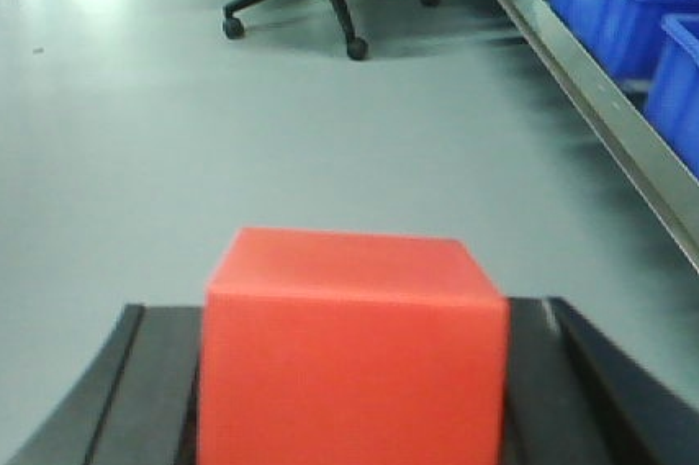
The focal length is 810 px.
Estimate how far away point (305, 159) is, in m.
1.787
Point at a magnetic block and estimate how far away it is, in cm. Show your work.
Pixel: (354, 359)
Endpoints: (199, 390), (500, 400)
Size in pixels = √((500 - 199)² + (400 - 390)²) = 301 px
Physical size ≈ 3.3 cm
Distance = focal length × physical size / size in pixels = 810 × 3.3 / 301 = 8.9 cm
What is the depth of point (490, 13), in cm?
236.2
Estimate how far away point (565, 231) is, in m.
1.584
